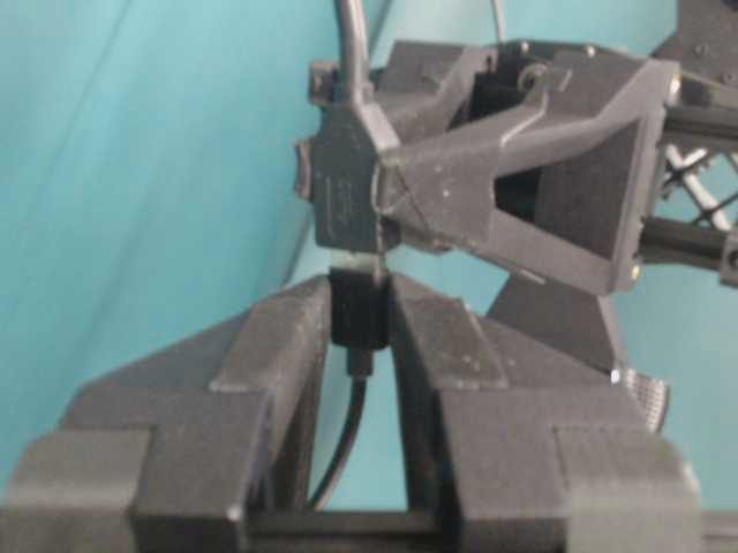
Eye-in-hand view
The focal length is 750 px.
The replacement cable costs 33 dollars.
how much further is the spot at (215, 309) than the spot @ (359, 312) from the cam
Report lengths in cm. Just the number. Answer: 19.5
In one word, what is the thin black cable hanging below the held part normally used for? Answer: Connecting
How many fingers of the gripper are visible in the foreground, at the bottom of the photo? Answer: Two fingers
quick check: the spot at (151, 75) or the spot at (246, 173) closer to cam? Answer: spot at (151, 75)
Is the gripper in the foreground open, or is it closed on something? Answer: Closed on a small black part
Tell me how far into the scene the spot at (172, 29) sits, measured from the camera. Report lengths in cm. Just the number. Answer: 25.5
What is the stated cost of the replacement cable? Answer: 33 dollars
